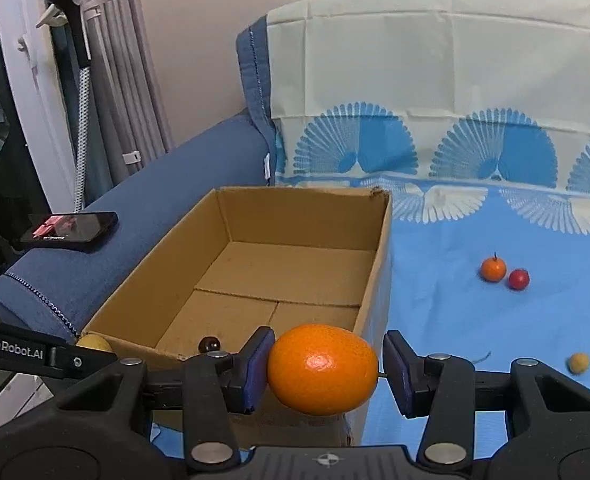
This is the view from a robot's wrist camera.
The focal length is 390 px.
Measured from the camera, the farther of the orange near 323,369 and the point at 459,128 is the point at 459,128.
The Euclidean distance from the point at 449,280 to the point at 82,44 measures 920 millimeters.
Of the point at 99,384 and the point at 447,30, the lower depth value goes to the point at 99,384.
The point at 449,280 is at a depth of 545 millimeters.
